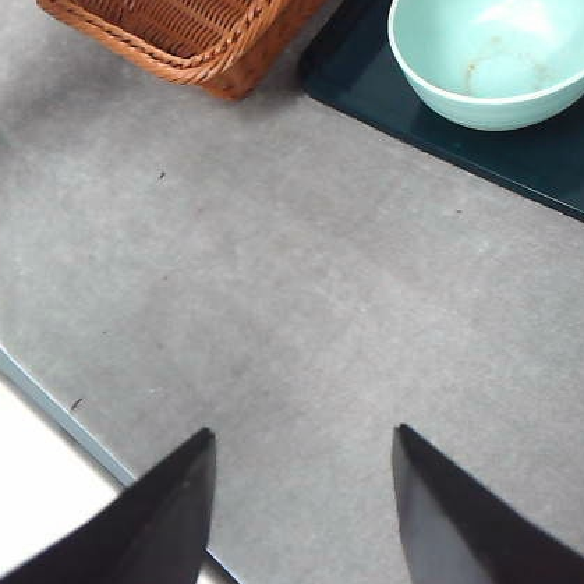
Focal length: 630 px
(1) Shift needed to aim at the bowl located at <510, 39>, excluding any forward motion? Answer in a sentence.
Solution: Slide 0.125 metres to the right and 0.079 metres up.
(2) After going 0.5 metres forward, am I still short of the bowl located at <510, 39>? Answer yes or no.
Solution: No.
